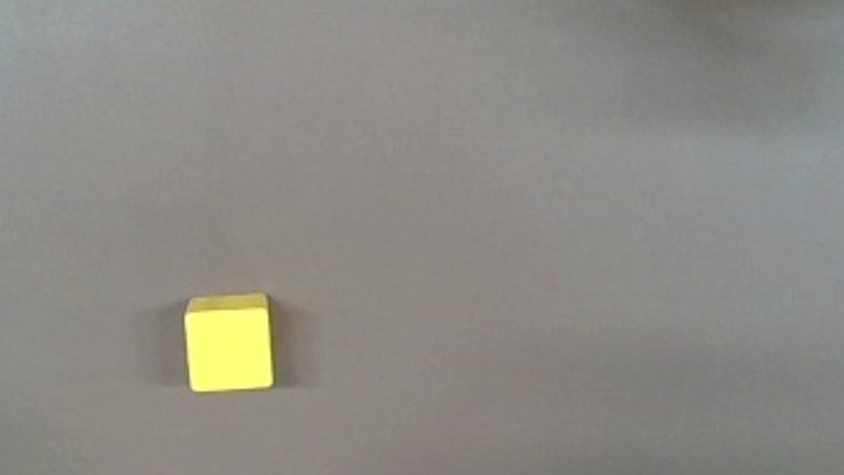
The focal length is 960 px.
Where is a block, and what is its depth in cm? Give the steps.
Pixel: (225, 340)
Opposite edges: (186, 346), (274, 339)
Size in the image = √((274 - 186)² + (346 - 339)²) = 88 px
Actual size ≈ 5.2 cm
Depth = focal length × actual size / size in the image = 960 × 5.2 / 88 = 56.7 cm
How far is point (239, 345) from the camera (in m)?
0.560
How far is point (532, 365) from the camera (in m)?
0.626
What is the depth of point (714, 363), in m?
0.625
